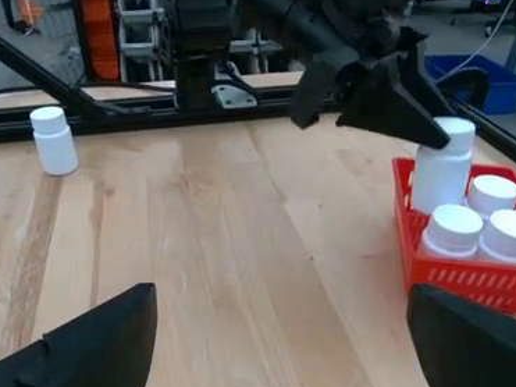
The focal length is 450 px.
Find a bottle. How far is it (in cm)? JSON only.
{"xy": [444, 164], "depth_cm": 33.8}
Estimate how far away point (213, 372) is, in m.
0.314
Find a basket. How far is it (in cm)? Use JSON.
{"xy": [502, 286], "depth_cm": 32.9}
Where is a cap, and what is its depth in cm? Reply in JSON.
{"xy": [515, 230], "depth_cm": 32.5}
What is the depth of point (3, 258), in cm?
41.1
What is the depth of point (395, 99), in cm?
31.4
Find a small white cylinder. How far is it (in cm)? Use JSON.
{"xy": [449, 235], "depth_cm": 33.2}
